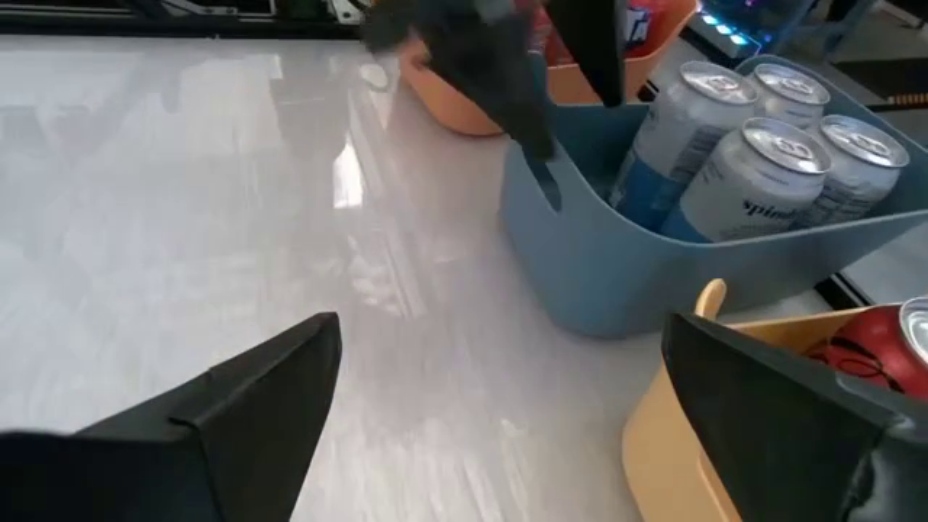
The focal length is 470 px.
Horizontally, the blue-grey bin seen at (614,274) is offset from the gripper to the right.
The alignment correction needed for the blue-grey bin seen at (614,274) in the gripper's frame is 7.2 centimetres to the right and 4.3 centimetres down.
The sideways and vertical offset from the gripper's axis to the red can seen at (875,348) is 17.5 centimetres to the right and 5.6 centimetres down.
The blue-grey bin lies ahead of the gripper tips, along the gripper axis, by 14.4 centimetres.
